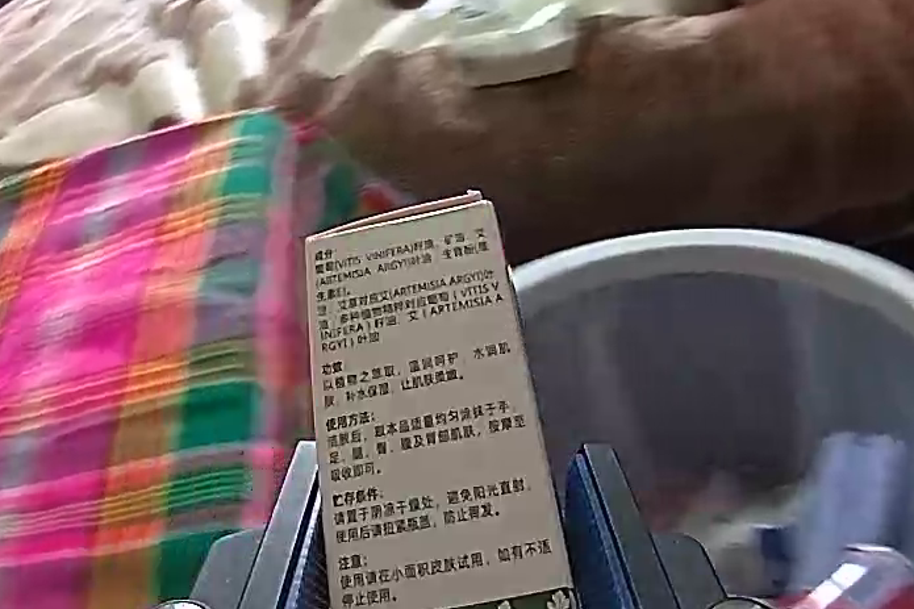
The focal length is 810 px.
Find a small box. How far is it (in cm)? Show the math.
Position in the image: (438, 447)
Edge pixels: (321, 477), (540, 432)
Apparent size = √((540 - 321)² + (477 - 432)²) = 224 px
Actual size ≈ 2.9 cm
Distance from the camera = focal length · actual size / apparent size = 810 · 2.9 / 224 = 10.5 cm
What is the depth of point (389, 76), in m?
0.670
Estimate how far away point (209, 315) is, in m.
0.359
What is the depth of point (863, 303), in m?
0.279
